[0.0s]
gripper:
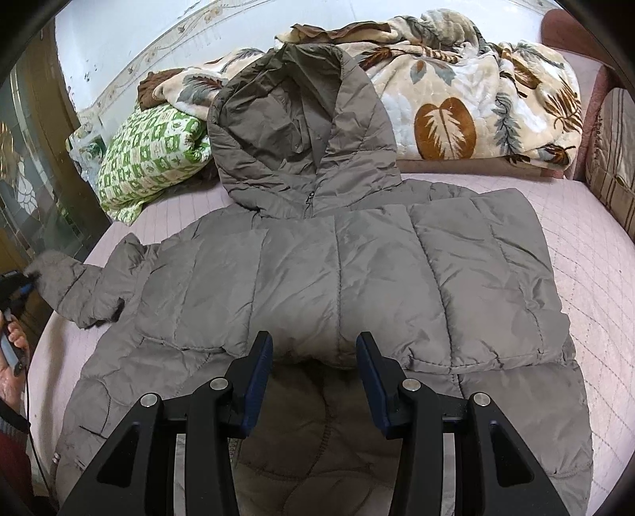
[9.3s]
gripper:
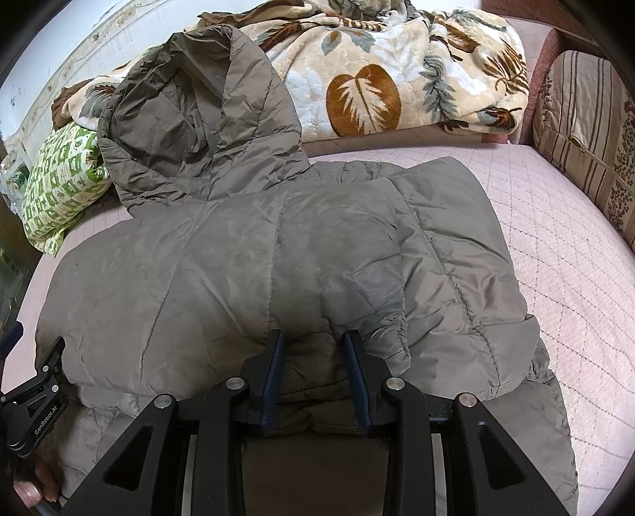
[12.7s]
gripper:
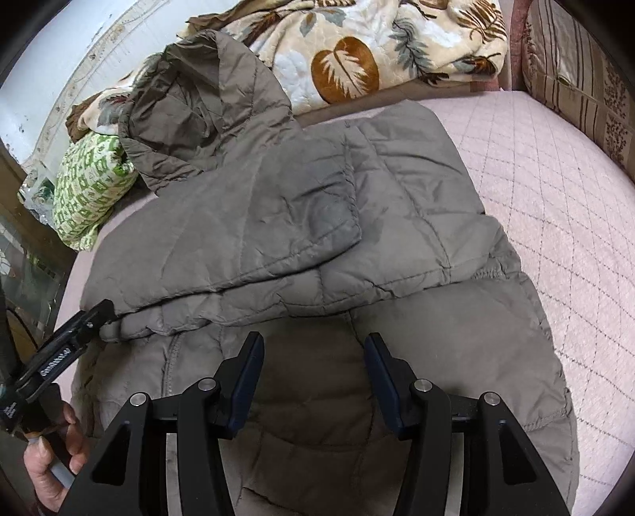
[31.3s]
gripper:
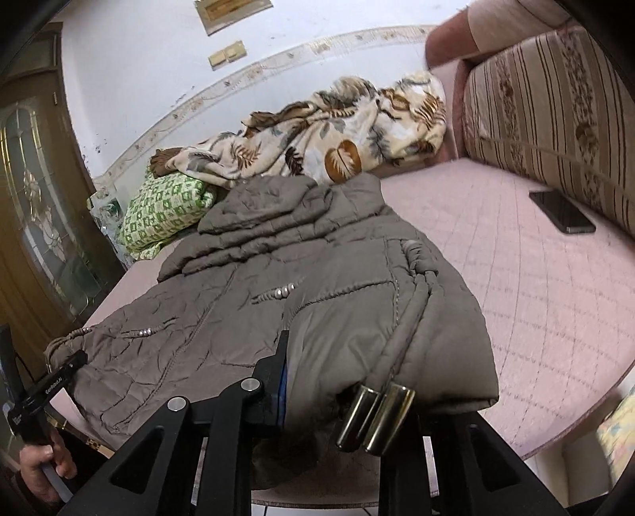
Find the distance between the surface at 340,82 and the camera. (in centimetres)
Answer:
68.8 centimeters.
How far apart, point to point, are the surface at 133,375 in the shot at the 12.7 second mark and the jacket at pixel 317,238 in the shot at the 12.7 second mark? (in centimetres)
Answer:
21.1 centimeters.
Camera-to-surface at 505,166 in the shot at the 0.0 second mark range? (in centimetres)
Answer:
32.0 centimeters.
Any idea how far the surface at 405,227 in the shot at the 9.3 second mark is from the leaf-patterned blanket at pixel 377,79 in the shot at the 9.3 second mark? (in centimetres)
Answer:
27.7 centimeters.
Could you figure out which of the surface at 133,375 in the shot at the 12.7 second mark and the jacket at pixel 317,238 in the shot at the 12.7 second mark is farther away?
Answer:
The surface at 133,375 in the shot at the 12.7 second mark.
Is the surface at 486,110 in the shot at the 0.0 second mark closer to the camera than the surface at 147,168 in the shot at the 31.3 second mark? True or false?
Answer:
True.
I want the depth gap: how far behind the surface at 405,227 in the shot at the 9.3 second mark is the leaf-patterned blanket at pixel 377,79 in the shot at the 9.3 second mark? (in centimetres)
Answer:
11.5 centimeters.
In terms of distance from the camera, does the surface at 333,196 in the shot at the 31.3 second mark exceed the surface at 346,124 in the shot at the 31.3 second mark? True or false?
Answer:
False.
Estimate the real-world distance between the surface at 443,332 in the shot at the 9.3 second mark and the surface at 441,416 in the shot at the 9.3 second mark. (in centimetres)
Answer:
5.0 centimeters.
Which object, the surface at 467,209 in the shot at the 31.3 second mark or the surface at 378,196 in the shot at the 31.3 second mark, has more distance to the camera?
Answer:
The surface at 378,196 in the shot at the 31.3 second mark.
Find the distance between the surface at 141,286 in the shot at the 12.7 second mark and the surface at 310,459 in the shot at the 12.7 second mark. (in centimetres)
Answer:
17.8 centimeters.
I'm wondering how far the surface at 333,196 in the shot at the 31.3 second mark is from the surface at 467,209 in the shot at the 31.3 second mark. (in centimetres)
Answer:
24.7 centimeters.
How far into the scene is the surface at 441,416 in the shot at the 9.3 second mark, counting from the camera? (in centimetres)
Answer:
6.1 centimeters.
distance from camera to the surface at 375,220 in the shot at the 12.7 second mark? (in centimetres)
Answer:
13.9 centimeters.
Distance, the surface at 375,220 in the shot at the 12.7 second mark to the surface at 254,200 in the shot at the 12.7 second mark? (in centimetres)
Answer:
8.2 centimeters.
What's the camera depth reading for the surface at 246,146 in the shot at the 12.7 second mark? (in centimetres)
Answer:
27.7 centimeters.
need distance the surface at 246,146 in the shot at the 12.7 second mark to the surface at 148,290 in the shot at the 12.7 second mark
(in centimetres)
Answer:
21.6 centimeters.
